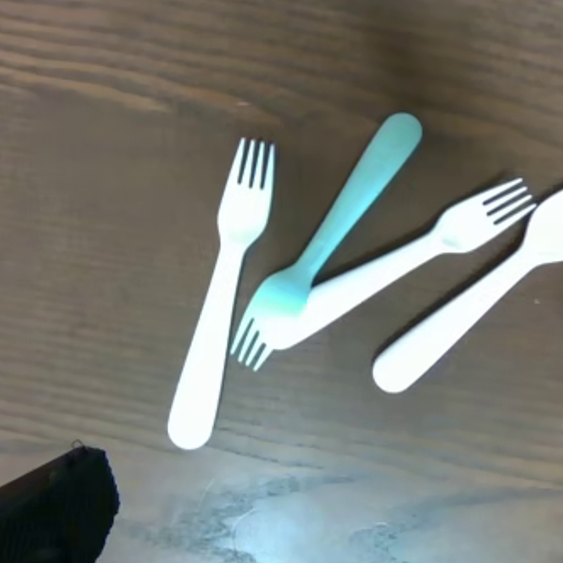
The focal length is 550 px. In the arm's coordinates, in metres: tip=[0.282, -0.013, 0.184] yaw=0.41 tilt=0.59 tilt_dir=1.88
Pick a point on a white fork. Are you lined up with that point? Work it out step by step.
White fork: at (222, 301)
Going straight down, the gripper lands at: (335, 394)
Gap right in the picture ~ -0.060 m
Gap up in the picture ~ 0.048 m
Picture right, in the arm's axes = (cos(yaw), sin(yaw)) = (cos(0.41), sin(0.41)) = (0.917, 0.399)
Picture up, in the arm's axes = (-sin(yaw), cos(yaw)) = (-0.399, 0.917)
Move = gap right * picture right + gap up * picture up = -0.060 * (0.917, 0.399) + 0.048 * (-0.399, 0.917) = (-0.074, 0.020) m
New position = tip + move = (0.282, -0.013) + (-0.074, 0.020) = (0.208, 0.007) m
Distance to move = sqrt((-0.074)**2 + 0.020**2) = 0.077 m
Lined up (within 0.02 m)? 0.077 >= 0.02, so no
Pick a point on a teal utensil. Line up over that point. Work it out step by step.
Teal utensil: at (358, 190)
Going straight down, the gripper lands at: (335, 394)
Gap right in the picture ~ 0.010 m
Gap up in the picture ~ 0.109 m
Picture right, in the arm's axes = (cos(yaw), sin(yaw)) = (cos(0.41), sin(0.41)) = (0.917, 0.399)
Picture up, in the arm's axes = (-sin(yaw), cos(yaw)) = (-0.399, 0.917)
Move = gap right * picture right + gap up * picture up = 0.010 * (0.917, 0.399) + 0.109 * (-0.399, 0.917) = (-0.034, 0.104) m
New position = tip + move = (0.282, -0.013) + (-0.034, 0.104) = (0.248, 0.091) m
Distance to move = sqrt((-0.034)**2 + 0.104**2) = 0.109 m
Lined up before the move (within 0.02 m)? 0.109 >= 0.02, so no
